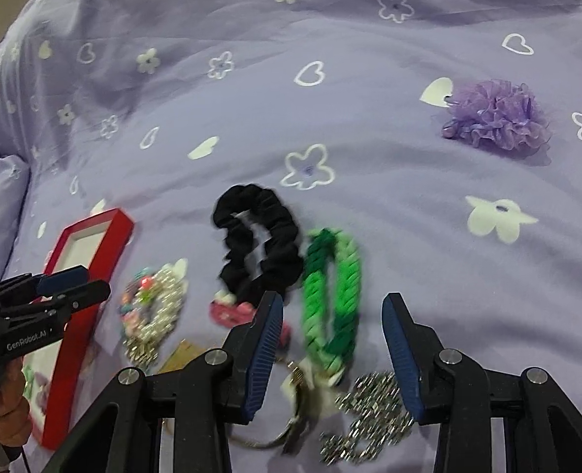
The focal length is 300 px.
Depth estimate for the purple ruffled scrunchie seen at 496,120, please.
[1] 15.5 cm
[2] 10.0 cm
1
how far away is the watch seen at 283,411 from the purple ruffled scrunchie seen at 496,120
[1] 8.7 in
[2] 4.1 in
1
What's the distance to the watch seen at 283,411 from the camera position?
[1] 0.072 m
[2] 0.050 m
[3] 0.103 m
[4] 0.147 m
4
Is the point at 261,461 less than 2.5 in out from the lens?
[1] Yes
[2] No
2
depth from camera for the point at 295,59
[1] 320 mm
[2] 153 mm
1
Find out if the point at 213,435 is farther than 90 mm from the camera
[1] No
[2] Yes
1
